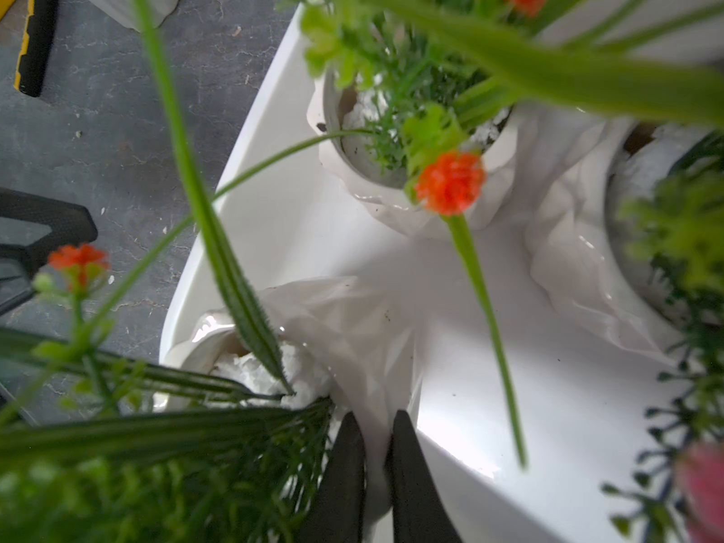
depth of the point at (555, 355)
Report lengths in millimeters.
Depth: 151 mm.

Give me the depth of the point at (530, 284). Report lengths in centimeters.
About 15 cm from the camera.

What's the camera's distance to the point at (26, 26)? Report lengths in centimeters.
I'd estimate 31 cm.

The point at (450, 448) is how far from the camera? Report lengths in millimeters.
Its depth is about 170 mm.

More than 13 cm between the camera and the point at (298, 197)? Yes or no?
yes

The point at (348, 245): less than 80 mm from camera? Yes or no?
no

